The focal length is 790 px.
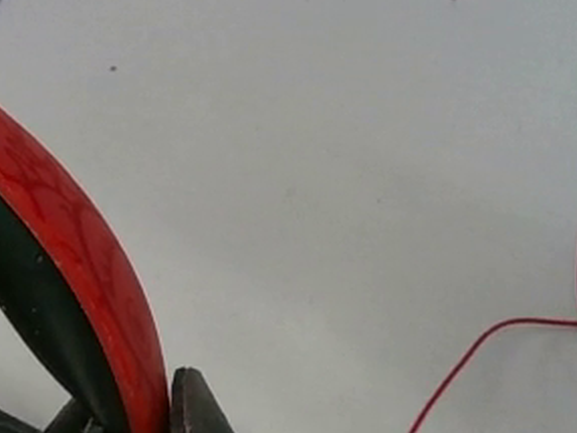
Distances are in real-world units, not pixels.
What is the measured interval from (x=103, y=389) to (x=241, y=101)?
0.551 meters

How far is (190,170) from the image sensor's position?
24.96 inches

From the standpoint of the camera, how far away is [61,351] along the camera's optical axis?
0.347ft

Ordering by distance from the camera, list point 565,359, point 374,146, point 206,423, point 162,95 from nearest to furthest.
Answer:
1. point 206,423
2. point 565,359
3. point 374,146
4. point 162,95

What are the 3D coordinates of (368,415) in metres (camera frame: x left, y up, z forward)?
(-0.048, -0.121, 0.478)

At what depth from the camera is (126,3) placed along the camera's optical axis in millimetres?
774

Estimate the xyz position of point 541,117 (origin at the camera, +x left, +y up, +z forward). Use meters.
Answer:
(-0.156, 0.060, 0.526)

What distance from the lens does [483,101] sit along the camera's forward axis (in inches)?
21.67

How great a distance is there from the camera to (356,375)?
49.4 centimetres

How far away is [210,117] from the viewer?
651 mm

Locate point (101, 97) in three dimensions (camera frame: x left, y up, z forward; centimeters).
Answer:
(17.2, 10.9, 72.5)

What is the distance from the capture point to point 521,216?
500mm

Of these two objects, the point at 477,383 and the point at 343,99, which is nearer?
the point at 477,383

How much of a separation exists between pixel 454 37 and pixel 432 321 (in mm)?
212

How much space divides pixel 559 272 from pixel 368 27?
0.249 m

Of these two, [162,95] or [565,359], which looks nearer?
[565,359]

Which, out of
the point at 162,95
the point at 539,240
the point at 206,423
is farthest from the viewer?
the point at 162,95

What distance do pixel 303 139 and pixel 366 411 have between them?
0.214 metres

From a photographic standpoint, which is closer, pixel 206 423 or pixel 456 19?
pixel 206 423

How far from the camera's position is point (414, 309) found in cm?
50.0

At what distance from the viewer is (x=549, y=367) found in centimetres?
45.0

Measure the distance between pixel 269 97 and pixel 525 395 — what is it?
30.5 centimetres

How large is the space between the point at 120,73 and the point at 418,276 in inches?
14.32
